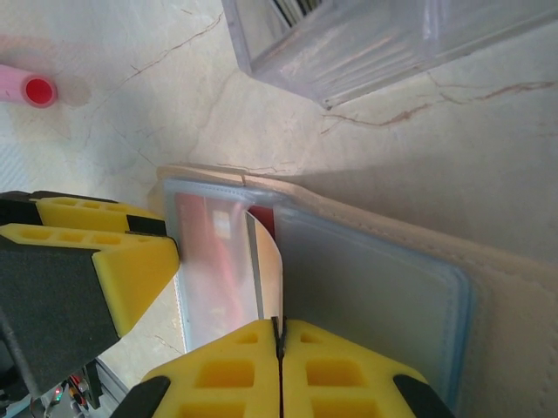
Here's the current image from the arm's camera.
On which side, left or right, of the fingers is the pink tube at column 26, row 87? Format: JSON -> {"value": "left"}
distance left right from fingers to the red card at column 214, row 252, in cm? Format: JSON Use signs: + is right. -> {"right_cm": -2.8}
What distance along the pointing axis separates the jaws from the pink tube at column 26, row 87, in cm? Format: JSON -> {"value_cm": 16.0}
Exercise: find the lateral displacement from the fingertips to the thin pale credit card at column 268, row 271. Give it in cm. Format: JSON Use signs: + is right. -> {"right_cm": -0.4}
